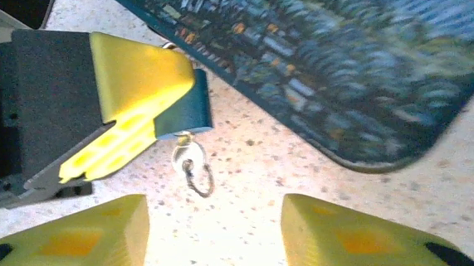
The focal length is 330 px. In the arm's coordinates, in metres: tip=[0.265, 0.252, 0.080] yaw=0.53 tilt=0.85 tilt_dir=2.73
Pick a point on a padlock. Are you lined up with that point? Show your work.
Padlock: pixel (190, 105)
Going straight down, the gripper lands at: (299, 188)
Error right in the image: about -0.023 m
Error up in the image: about 0.034 m
Image right, in the arm's axes = (cos(yaw), sin(yaw)) = (cos(0.53), sin(0.53)) = (0.863, 0.506)
Image up, in the arm's axes = (-sin(yaw), cos(yaw)) = (-0.506, 0.863)
Move = error right * image right + error up * image up = -0.023 * (0.863, 0.506) + 0.034 * (-0.506, 0.863) = (-0.037, 0.018) m
Goal = tip + move = (0.265, 0.252) + (-0.037, 0.018) = (0.228, 0.270) m
Distance to move = sqrt((-0.037)^2 + 0.018^2) = 0.041 m
Lined up (within 0.02 m)? 0.041 >= 0.02, so no
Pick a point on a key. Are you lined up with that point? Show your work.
Key: pixel (196, 169)
Going straight down, the gripper lands at: (299, 188)
Error right in the image: about -0.060 m
Error up in the image: about 0.007 m
Image right, in the arm's axes = (cos(yaw), sin(yaw)) = (cos(0.53), sin(0.53)) = (0.863, 0.506)
Image up, in the arm's axes = (-sin(yaw), cos(yaw)) = (-0.506, 0.863)
Move = error right * image right + error up * image up = -0.060 * (0.863, 0.506) + 0.007 * (-0.506, 0.863) = (-0.055, -0.024) m
Goal = tip + move = (0.265, 0.252) + (-0.055, -0.024) = (0.210, 0.228) m
Distance to move = sqrt((-0.055)^2 + (-0.024)^2) = 0.060 m
Lined up (within 0.02 m)? 0.060 >= 0.02, so no
